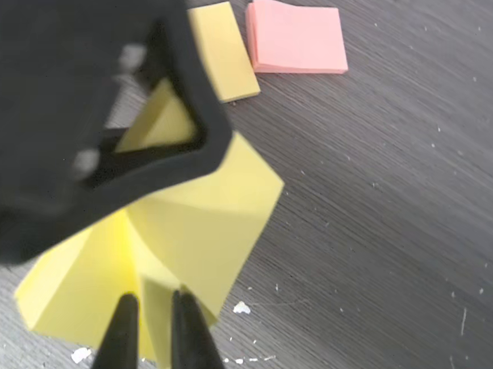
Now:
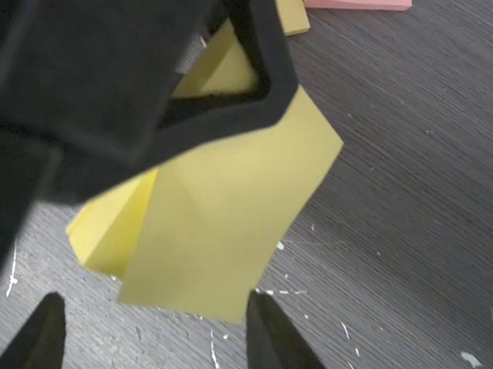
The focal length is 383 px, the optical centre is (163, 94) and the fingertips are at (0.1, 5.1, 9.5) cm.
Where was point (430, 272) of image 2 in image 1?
[391, 325]
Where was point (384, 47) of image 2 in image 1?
[329, 108]
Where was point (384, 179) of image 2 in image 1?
[339, 233]
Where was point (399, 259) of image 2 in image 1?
[360, 314]
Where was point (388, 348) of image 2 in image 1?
out of view
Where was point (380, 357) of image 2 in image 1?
out of view
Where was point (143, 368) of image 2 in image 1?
out of view
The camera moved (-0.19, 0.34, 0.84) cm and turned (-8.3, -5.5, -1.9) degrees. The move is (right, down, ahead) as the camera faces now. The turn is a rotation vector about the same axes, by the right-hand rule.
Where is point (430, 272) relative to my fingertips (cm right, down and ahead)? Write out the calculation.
Same point in image 1: (391, 325)
Lens distortion: small, but non-square pixels can throw off triangulation
Estimated depth ≈ 24.7 cm
Right of the camera ≈ 17.4 cm
Down from the camera ≈ 10.8 cm
From the fingertips = (right, down, depth) − fingertips = (17.4, 10.8, 24.7) − (0.1, 5.1, 9.5) = (17.3, 5.7, 15.2) cm
Would closing now pinch that exact spot? no
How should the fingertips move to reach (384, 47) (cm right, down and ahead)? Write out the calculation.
Same point in image 1: (329, 108)
Lens distortion: small, but non-square pixels can throw off triangulation
Estimated depth ≈ 27.1 cm
Right of the camera ≈ 15.8 cm
Down from the camera ≈ -3.1 cm
From the fingertips = (right, down, depth) − fingertips = (15.8, -3.1, 27.1) − (0.1, 5.1, 9.5) = (15.7, -8.2, 17.6) cm
Would closing now pinch that exact spot? no
